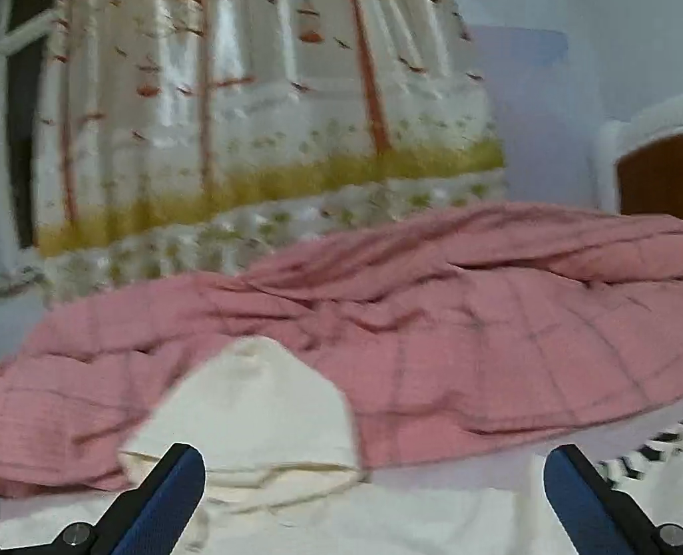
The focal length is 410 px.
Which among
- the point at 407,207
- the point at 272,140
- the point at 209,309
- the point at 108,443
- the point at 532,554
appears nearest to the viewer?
the point at 532,554

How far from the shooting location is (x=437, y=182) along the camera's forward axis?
3.410 ft

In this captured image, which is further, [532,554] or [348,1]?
[348,1]

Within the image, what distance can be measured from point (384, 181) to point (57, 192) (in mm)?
940

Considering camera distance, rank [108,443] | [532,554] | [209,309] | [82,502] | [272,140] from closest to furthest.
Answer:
[532,554], [82,502], [108,443], [209,309], [272,140]

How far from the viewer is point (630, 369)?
1.434ft

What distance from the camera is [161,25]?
99.5 centimetres

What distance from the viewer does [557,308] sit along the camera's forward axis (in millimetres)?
524

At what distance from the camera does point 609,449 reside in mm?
372

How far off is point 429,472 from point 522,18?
136.9cm

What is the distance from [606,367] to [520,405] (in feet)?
0.458

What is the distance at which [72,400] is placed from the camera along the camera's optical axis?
496 mm

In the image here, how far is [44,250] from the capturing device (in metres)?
0.974

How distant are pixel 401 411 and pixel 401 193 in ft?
2.450

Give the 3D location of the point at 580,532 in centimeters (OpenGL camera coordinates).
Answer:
(5.6, -5.9, -7.0)

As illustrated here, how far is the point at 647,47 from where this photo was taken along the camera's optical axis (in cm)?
83.7

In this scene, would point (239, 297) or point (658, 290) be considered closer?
point (658, 290)

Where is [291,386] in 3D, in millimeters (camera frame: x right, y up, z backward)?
(-62, -133, -488)

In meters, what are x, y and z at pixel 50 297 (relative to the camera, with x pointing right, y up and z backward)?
(-0.870, -0.030, -0.996)

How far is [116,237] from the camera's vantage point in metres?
0.961

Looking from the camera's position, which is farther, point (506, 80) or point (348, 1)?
point (506, 80)

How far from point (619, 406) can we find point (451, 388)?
0.228 metres

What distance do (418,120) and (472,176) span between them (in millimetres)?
206
